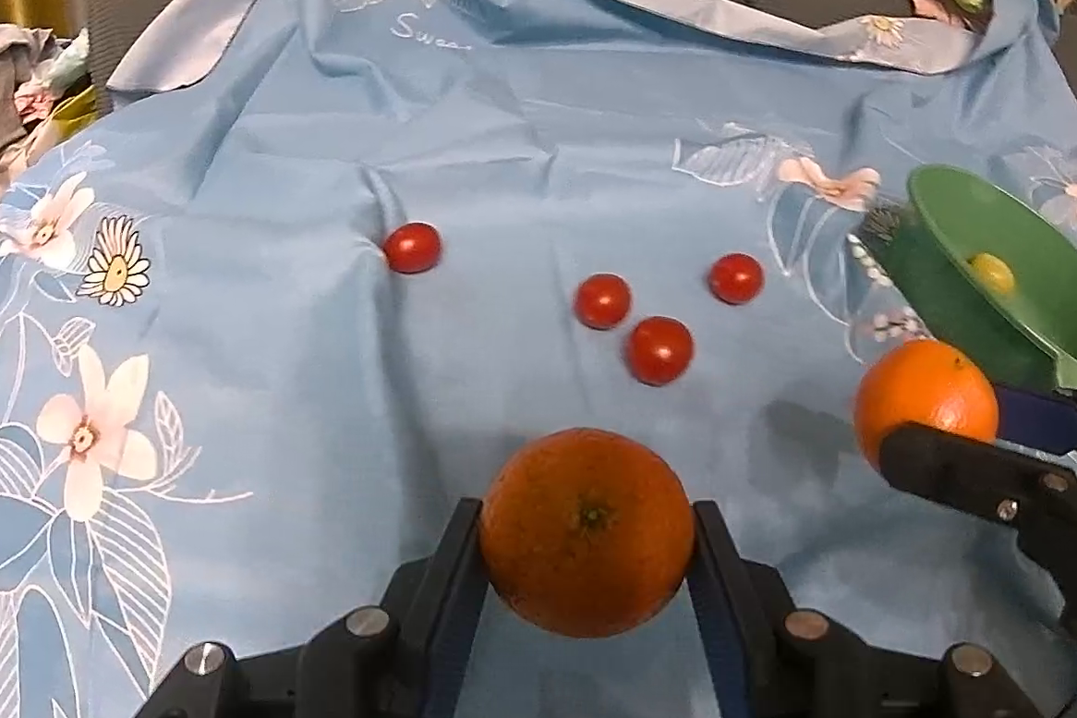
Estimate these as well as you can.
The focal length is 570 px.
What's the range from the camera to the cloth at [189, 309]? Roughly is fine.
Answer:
Roughly 24 cm from the viewpoint.
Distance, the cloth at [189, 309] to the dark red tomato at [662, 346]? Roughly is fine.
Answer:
They're about 24 cm apart.
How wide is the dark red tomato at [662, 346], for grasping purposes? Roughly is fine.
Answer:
I'd say 3 cm.
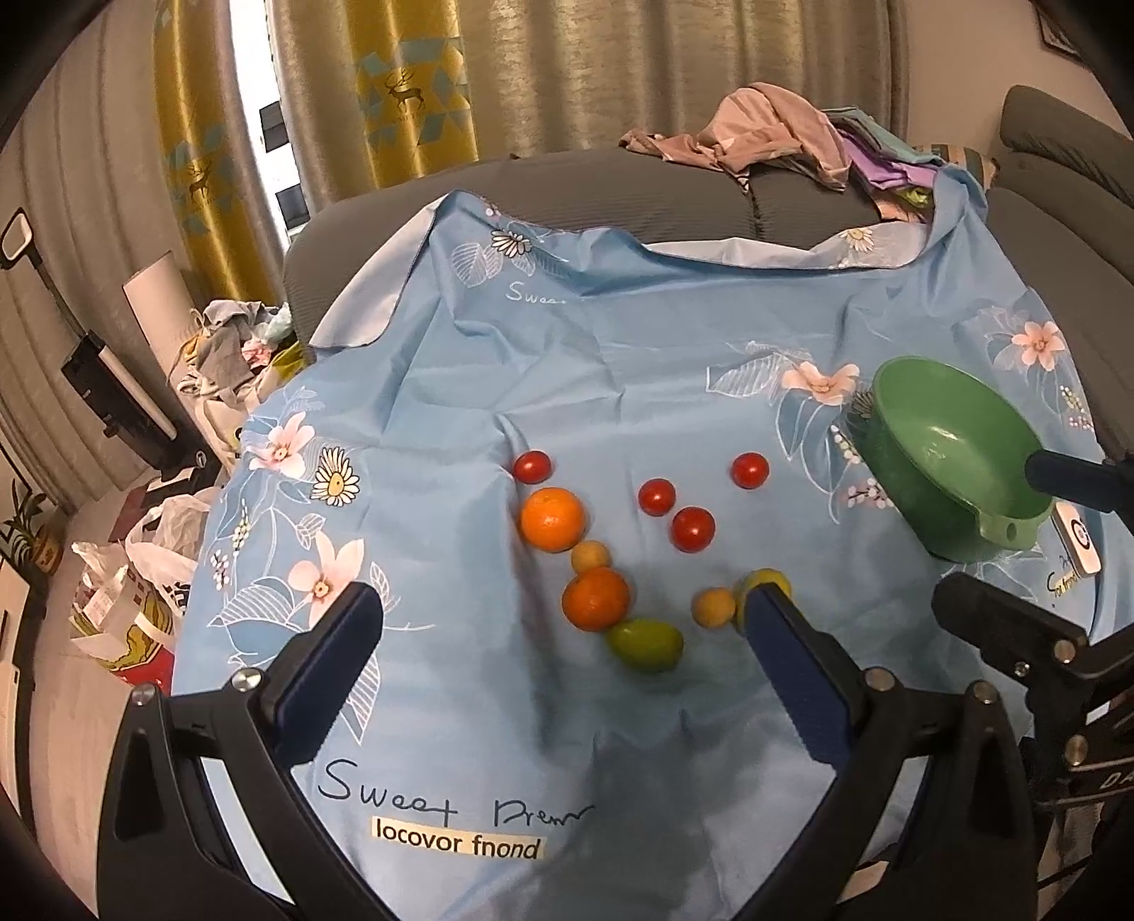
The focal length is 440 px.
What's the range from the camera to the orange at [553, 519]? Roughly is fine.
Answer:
Roughly 29 cm from the viewpoint.
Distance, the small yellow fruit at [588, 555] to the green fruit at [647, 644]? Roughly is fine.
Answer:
They're about 7 cm apart.
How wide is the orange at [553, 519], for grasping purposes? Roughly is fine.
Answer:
I'd say 5 cm.
